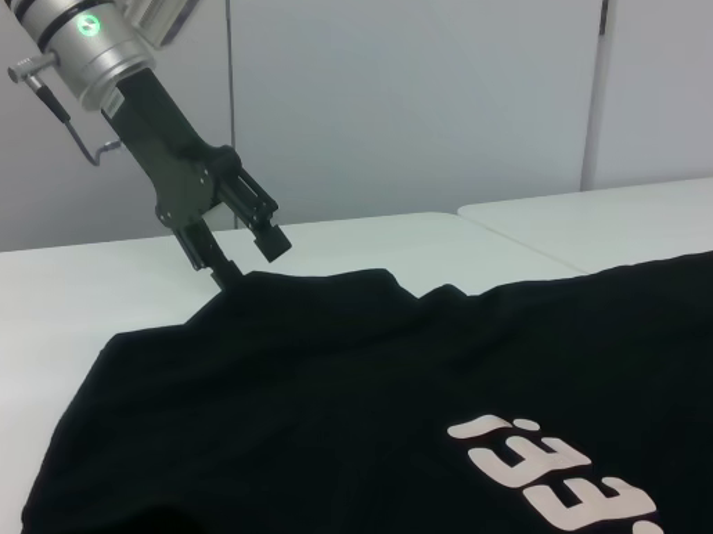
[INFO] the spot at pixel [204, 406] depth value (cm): 45.3
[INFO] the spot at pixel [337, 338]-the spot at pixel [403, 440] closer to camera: spot at pixel [403, 440]
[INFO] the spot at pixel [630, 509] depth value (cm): 37.2
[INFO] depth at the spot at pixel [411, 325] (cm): 56.6
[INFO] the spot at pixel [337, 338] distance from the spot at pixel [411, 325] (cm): 6.1
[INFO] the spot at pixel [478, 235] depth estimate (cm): 80.3
